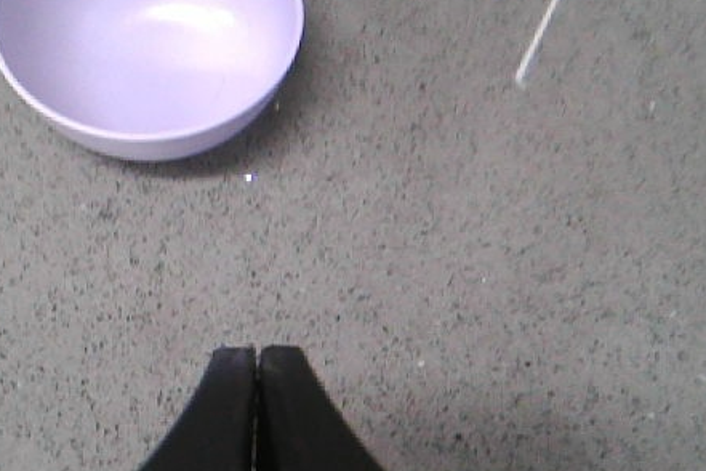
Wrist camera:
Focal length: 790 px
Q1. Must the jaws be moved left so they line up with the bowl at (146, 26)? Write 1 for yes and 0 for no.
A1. 1

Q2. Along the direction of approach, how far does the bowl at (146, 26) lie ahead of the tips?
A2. about 294mm

